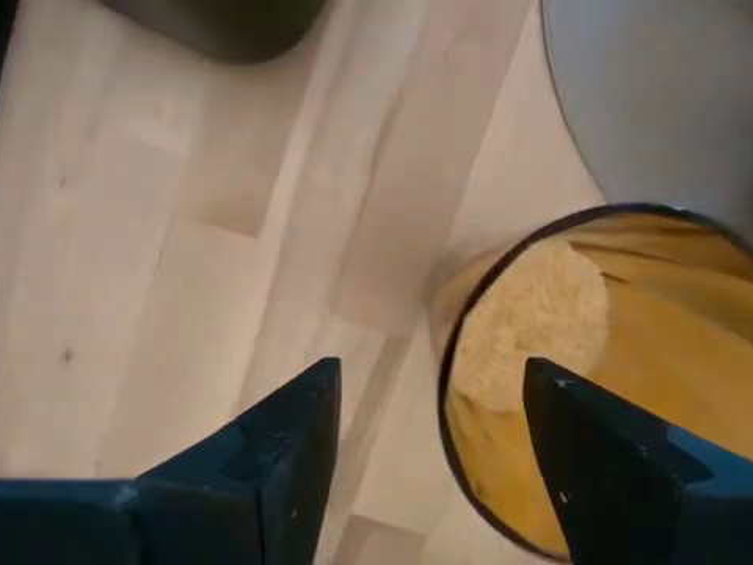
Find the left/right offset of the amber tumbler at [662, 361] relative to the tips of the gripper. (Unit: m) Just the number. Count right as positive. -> +0.148
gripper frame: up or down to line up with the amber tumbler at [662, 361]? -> down
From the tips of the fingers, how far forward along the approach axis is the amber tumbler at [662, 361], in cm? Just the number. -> 16.1
